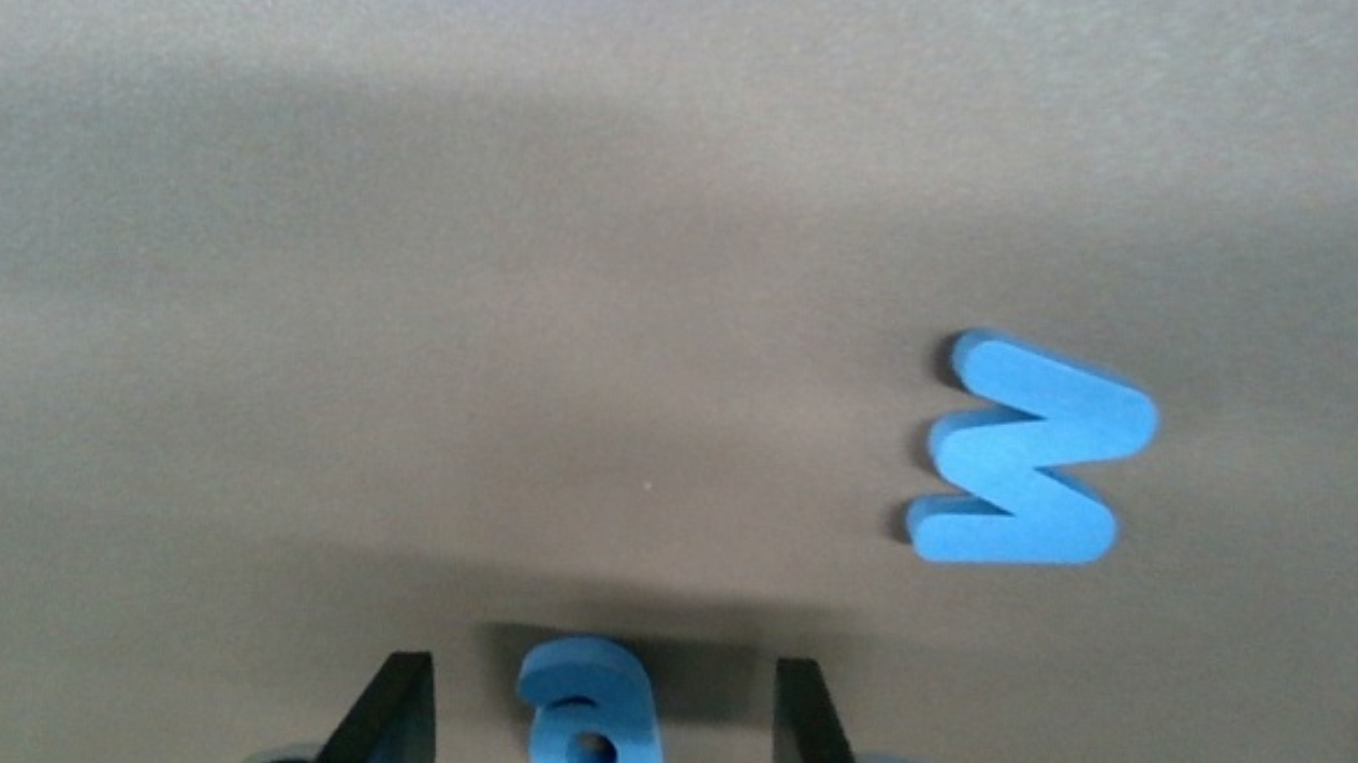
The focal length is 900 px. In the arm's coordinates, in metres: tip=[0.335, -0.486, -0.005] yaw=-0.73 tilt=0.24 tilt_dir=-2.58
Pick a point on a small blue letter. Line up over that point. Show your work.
Small blue letter: pixel (596, 736)
Spot straight below the gripper: (602, 725)
Error right in the picture ≈ -0.002 m
Error up in the picture ≈ -0.007 m
Picture right, in the arm's axes = (cos(yaw), sin(yaw)) = (cos(-0.73), sin(-0.73)) = (0.745, -0.667)
Picture up, in the arm's axes = (-sin(yaw), cos(yaw)) = (0.667, 0.745)
Move = error right × picture right + error up × picture up = -0.002 × (0.745, -0.667) + (-0.007) × (0.667, 0.745) = (-0.006, -0.004) m
New position = tip + move = (0.335, -0.486) + (-0.006, -0.004) = (0.329, -0.490) m
Length of the move = √((-0.006)² + (-0.004)²) = 0.007 m
Lined up before the move (within 0.02 m)? 0.007 < 0.02, so yes
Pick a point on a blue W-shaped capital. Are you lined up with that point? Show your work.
Blue W-shaped capital: pixel (1064, 411)
Spot straight below the gripper: (602, 725)
Error right in the picture ≈ 0.074 m
Error up in the picture ≈ 0.062 m
Picture right, in the arm's axes = (cos(yaw), sin(yaw)) = (cos(-0.73), sin(-0.73)) = (0.745, -0.667)
Picture up, in the arm's axes = (-sin(yaw), cos(yaw)) = (0.667, 0.745)
Move = error right × picture right + error up × picture up = 0.074 × (0.745, -0.667) + 0.062 × (0.667, 0.745) = (0.096, -0.003) m
New position = tip + move = (0.335, -0.486) + (0.096, -0.003) = (0.431, -0.489) m
Length of the move = √(0.096² + (-0.003)²) = 0.096 m
Lined up (within 0.02 m)? 0.096 ≥ 0.02, so no
